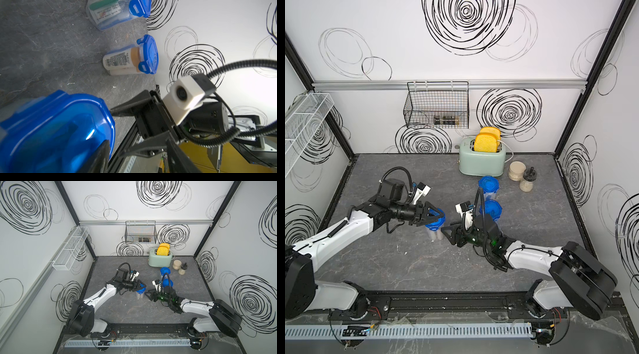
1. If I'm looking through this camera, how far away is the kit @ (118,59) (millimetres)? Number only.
253
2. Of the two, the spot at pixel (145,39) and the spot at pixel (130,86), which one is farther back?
spot at pixel (130,86)
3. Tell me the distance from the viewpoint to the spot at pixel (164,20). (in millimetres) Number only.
585
